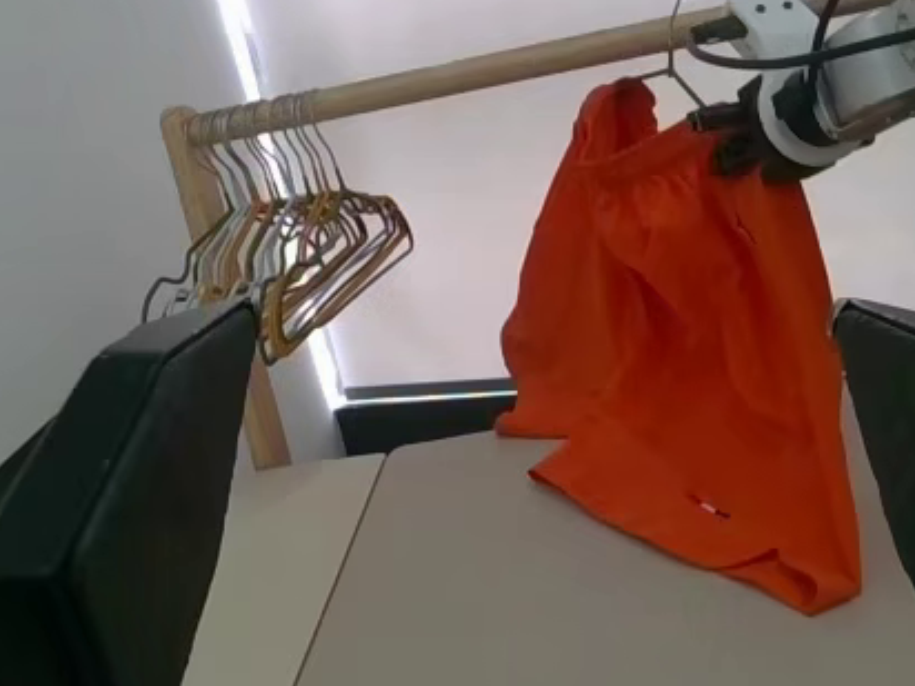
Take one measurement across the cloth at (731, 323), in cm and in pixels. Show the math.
Actual span: about 24.2 cm
Endpoints: (639, 535), (792, 185)
Span in pixels = sqrt((792 - 639)^2 + (535 - 185)^2) = 382 px
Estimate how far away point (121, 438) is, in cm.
6.9
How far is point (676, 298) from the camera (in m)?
0.64
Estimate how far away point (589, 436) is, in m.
0.66
